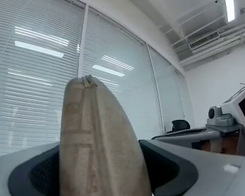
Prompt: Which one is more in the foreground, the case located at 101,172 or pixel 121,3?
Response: The case located at 101,172 sits closer.

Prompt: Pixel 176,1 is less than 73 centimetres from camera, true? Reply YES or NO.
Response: NO

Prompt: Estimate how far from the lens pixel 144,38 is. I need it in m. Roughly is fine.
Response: The camera is 1.66 metres from pixel 144,38.

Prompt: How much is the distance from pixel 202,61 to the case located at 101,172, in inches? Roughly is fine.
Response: approx 175 inches

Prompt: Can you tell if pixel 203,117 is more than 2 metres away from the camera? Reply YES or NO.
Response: YES

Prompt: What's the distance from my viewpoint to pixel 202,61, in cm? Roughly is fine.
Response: Estimated at 324 centimetres.

